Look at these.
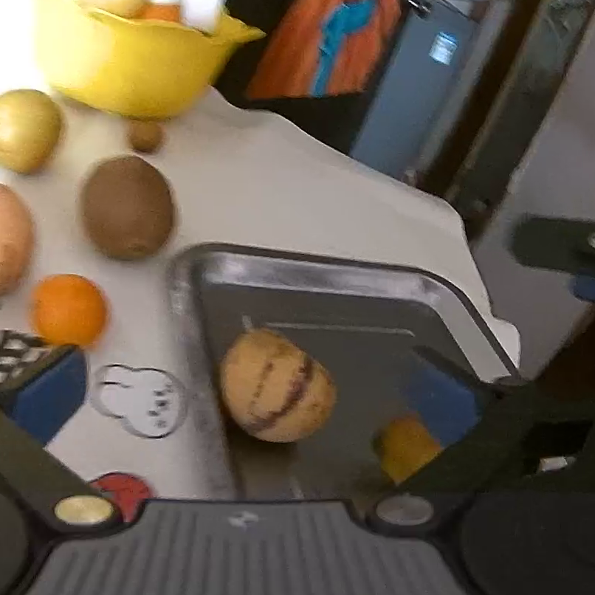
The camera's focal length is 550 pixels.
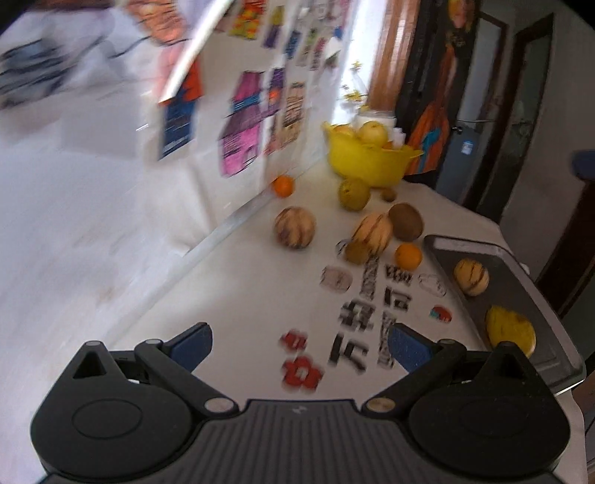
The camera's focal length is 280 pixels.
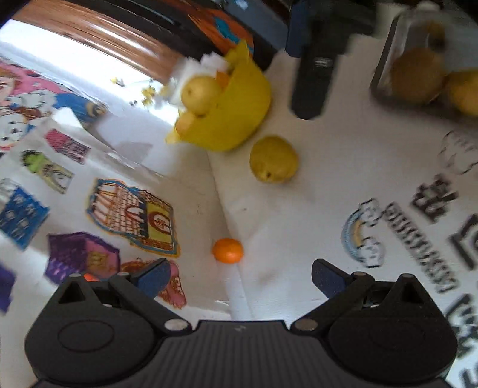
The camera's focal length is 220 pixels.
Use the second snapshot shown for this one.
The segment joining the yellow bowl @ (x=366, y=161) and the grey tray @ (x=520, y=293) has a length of 36.2 centimeters.
